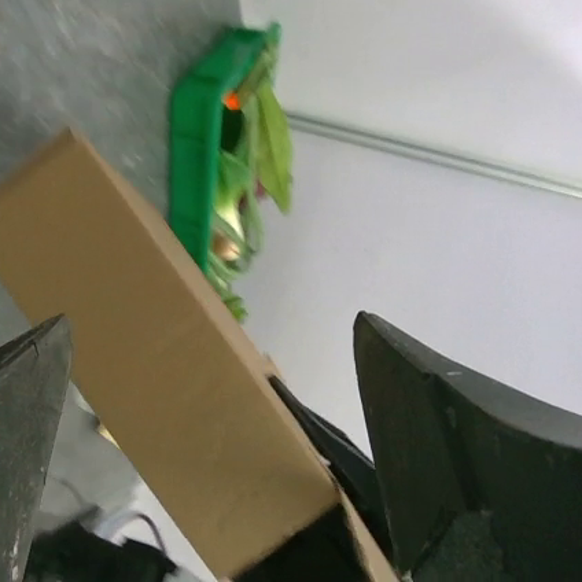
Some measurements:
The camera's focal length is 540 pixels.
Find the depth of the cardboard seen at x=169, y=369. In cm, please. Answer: The cardboard has a depth from the camera of 21.2 centimetres.
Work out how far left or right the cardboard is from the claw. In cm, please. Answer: The left/right displacement of the cardboard relative to the tool tip is 1.7 centimetres to the left.
